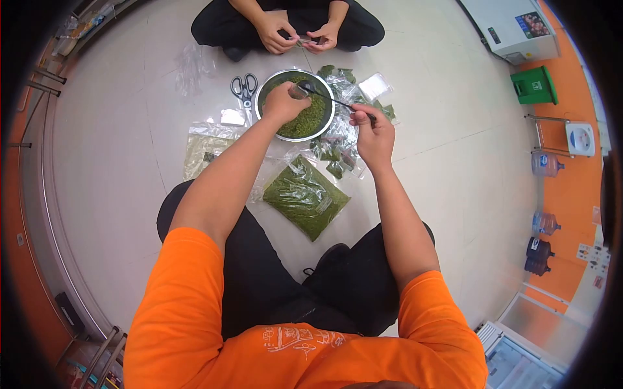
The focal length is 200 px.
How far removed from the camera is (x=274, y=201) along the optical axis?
0.586m

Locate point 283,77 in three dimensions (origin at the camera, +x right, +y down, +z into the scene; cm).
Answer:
(-8.8, -38.7, 53.5)

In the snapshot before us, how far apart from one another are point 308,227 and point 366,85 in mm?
540

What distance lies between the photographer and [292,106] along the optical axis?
380 millimetres

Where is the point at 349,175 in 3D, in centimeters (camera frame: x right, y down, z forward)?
(12.6, -8.8, 65.7)

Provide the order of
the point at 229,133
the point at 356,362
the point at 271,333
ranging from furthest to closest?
the point at 229,133
the point at 271,333
the point at 356,362

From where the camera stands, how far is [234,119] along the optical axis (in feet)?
1.811

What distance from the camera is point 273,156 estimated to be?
0.582 metres

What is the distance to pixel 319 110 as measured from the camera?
0.572 m

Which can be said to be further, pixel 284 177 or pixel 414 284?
pixel 284 177

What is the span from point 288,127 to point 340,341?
551 millimetres

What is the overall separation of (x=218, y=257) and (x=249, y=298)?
0.158m

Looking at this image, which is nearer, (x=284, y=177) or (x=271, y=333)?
(x=271, y=333)

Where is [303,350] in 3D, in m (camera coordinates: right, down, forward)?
(-0.010, 0.190, 0.204)

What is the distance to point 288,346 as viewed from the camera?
0.211 m

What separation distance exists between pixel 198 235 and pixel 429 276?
366mm

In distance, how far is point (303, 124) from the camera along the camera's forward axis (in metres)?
0.567

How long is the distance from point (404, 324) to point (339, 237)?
1.412 feet

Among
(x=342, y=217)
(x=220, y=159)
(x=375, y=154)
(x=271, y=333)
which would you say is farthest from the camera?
(x=342, y=217)

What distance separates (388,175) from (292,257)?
432 mm

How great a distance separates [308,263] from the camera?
664 mm

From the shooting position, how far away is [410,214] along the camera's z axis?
1.136 ft
